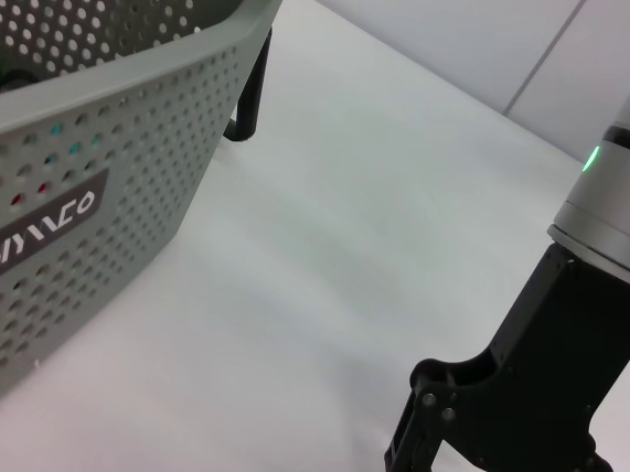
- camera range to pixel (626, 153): 24.3 centimetres
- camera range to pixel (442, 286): 47.5 centimetres
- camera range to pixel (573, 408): 25.2 centimetres
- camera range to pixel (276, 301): 38.5 centimetres
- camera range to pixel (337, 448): 32.6 centimetres
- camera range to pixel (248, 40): 25.7 centimetres
